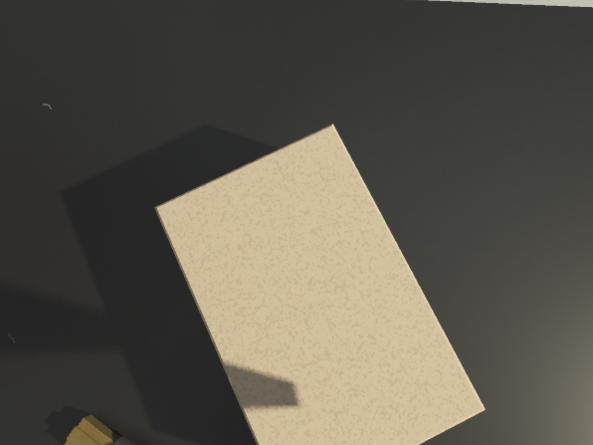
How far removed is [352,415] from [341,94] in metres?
0.134

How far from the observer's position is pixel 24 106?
8.90 inches

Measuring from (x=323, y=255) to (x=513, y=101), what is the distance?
120 mm

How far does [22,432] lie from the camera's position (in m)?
0.197

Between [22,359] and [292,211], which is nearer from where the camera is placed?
[292,211]

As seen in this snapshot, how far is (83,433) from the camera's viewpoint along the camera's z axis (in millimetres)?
185

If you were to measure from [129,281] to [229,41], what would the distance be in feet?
0.376

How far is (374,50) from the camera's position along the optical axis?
22.4 cm

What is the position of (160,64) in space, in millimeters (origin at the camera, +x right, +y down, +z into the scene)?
(-61, -71, 227)

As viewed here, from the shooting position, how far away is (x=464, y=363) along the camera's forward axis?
19.5cm

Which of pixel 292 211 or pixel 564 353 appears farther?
pixel 564 353

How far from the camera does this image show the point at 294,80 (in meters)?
0.223

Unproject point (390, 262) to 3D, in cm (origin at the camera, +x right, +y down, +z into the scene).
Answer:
(3.0, 1.3, 16.0)

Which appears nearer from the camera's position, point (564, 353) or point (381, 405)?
point (381, 405)

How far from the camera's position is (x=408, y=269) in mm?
159

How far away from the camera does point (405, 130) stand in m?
0.216

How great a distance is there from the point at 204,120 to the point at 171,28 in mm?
49
